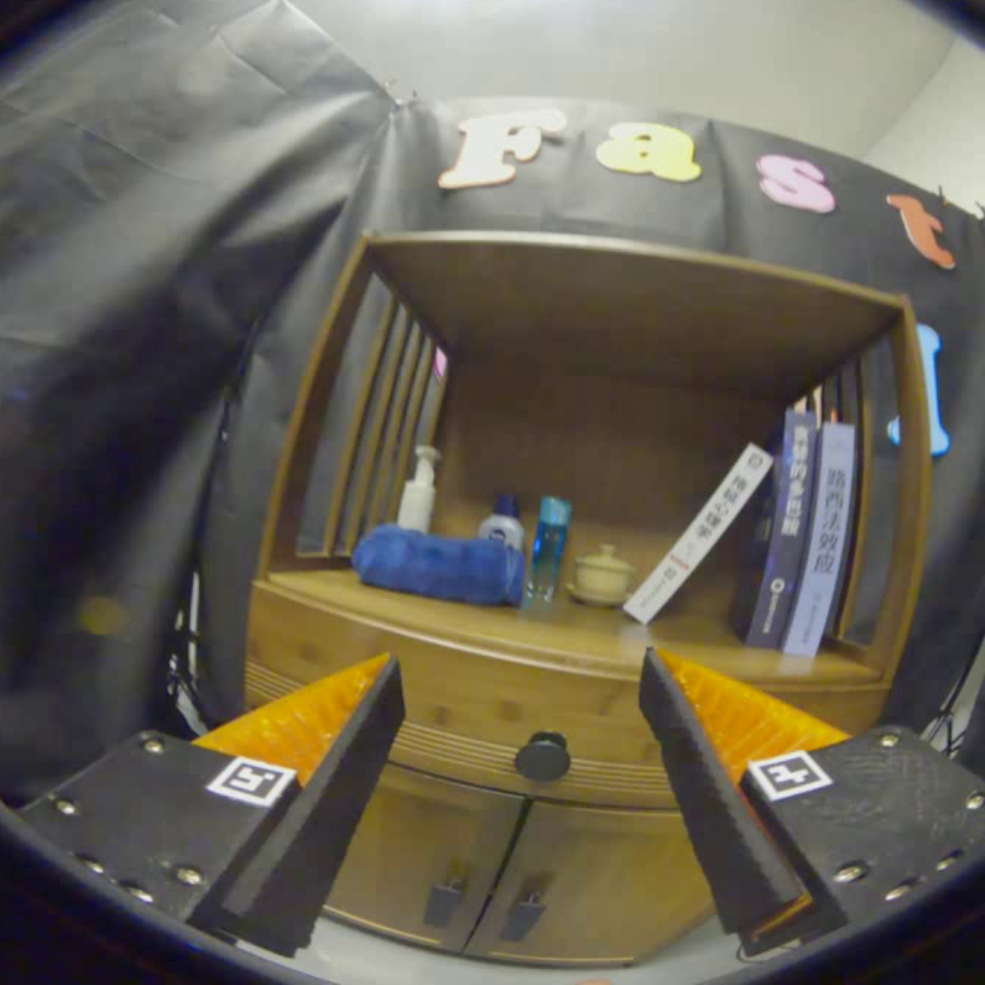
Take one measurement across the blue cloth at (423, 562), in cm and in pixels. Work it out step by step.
Physical size ~ 16.4 cm
Opposite edges: (355, 552), (522, 578)
Size in the image = sqrt((522 - 355)**2 + (578 - 552)**2) = 169 px
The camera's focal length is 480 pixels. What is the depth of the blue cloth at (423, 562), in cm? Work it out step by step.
Distance = focal length * physical size / size in the image = 480 * 16.4 / 169 = 46.6 cm
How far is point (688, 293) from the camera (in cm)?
42.6
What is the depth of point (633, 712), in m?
0.29
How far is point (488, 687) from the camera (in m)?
0.31
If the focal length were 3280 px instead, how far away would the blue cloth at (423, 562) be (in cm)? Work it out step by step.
Distance = focal length * physical size / size in the image = 3280 * 16.4 / 169 = 318.3 cm
